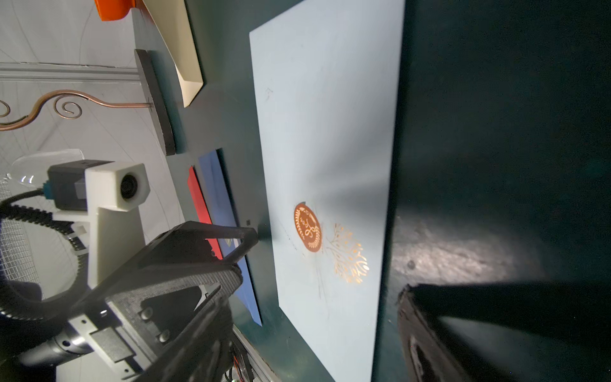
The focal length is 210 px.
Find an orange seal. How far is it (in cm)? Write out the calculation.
Location: (307, 228)
Edge pixels: (297, 205), (318, 250)
Apparent size = √((318 − 297)² + (250 − 205)²) = 50 px
True size ≈ 3.1 cm
Depth = focal length × true size ÷ apparent size = 210 × 3.1 ÷ 50 = 13.0 cm
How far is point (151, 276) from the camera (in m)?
0.146
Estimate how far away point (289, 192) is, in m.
0.149
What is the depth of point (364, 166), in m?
0.097
